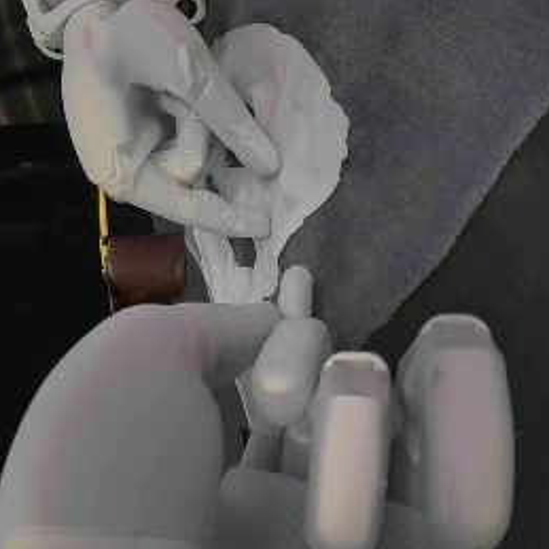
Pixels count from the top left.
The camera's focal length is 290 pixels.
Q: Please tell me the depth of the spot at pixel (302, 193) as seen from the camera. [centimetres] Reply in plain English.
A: In camera coordinates, the spot at pixel (302, 193) has a depth of 16.9 cm.
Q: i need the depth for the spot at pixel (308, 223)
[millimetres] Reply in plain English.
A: Seen from the camera, the spot at pixel (308, 223) lies at a depth of 168 mm.
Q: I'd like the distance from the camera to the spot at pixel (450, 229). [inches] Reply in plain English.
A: From the lens, the spot at pixel (450, 229) is about 4.0 in away.
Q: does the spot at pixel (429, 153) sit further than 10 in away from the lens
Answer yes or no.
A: no
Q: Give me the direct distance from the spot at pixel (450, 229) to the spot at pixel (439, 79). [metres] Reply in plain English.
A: As the crow flies, the spot at pixel (450, 229) to the spot at pixel (439, 79) is 0.047 m.
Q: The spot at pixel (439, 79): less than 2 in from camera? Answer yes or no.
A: no
